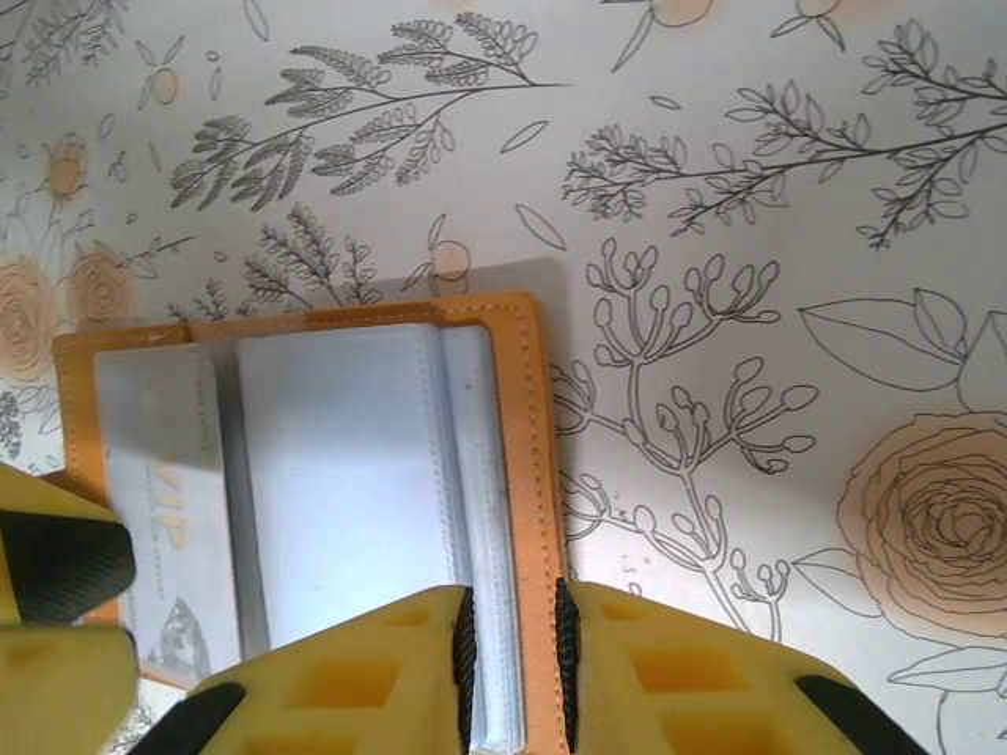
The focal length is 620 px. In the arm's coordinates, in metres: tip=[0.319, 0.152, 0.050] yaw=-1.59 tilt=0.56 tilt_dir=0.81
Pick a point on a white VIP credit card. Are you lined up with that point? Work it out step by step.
White VIP credit card: pixel (159, 416)
Spot straight below the gripper: (589, 535)
Offset right in the image ~ -0.110 m
Offset up in the image ~ 0.022 m
Image right, in the arm's axes = (cos(yaw), sin(yaw)) = (cos(-1.59), sin(-1.59)) = (-0.019, -1.000)
Image up, in the arm's axes = (-sin(yaw), cos(yaw)) = (1.000, -0.019)
Move = offset right * image right + offset up * image up = -0.110 * (-0.019, -1.000) + 0.022 * (1.000, -0.019) = (0.024, 0.110) m
New position = tip + move = (0.319, 0.152) + (0.024, 0.110) = (0.343, 0.262) m
Distance to move = sqrt(0.024**2 + 0.110**2) = 0.113 m
Lined up (within 0.02 m)? 0.113 >= 0.02, so no
